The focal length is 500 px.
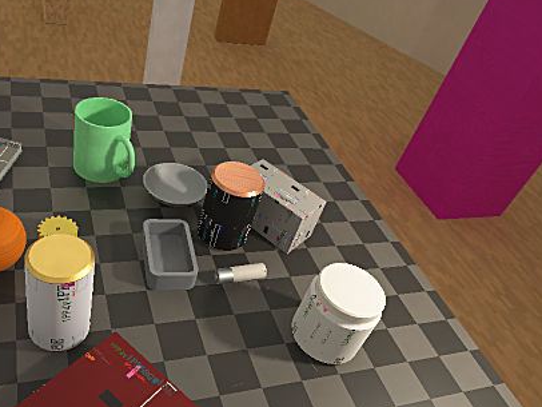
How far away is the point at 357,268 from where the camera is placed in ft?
2.04

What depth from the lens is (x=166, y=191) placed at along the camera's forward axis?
77.2 cm

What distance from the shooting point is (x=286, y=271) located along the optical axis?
0.72m

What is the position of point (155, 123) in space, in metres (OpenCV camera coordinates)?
(-0.213, -0.148, 0.916)

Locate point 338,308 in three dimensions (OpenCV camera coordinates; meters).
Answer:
(0.073, 0.116, 0.563)

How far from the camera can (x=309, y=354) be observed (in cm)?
61.4

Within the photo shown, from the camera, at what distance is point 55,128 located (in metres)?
0.82

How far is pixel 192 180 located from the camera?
79.8cm

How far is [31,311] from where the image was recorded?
0.49 meters

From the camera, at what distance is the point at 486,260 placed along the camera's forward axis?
7.185ft

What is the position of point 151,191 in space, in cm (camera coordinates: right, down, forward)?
(-18.1, -1.9, 75.3)

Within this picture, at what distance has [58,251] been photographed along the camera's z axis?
1.555ft
